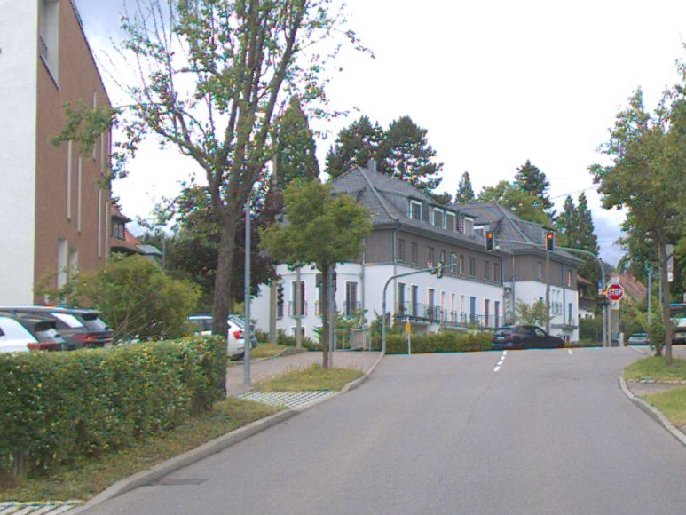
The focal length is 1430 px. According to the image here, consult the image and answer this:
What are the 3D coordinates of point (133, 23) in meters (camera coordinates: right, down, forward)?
(-2.98, -3.22, 21.55)

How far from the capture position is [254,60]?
22905 millimetres

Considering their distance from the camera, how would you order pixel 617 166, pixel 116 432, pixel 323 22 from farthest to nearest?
pixel 617 166 > pixel 323 22 > pixel 116 432

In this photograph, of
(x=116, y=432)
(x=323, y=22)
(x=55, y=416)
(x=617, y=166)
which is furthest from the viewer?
(x=617, y=166)

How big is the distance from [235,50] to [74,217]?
27.2 meters

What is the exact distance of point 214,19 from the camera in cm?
2300

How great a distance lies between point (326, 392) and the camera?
1171 inches

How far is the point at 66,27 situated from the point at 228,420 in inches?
1058

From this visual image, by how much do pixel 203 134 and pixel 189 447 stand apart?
6.01 meters

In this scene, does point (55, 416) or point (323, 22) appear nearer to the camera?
point (55, 416)

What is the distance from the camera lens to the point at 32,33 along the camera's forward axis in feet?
129

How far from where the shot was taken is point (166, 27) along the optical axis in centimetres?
2209

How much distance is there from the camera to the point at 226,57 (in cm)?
2394

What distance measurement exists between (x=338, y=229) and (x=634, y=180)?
702cm

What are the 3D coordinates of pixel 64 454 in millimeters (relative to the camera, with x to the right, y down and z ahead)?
(-2640, 1808, 14286)

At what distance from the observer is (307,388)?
30.4 m

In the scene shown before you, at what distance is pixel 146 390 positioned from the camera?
1721 cm

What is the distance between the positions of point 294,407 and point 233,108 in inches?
238

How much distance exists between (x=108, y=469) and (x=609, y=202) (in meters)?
22.0

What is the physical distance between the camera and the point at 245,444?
1864 centimetres

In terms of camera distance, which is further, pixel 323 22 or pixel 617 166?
pixel 617 166

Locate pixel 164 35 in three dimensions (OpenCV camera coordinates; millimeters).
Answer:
(-2586, -3125, 21918)
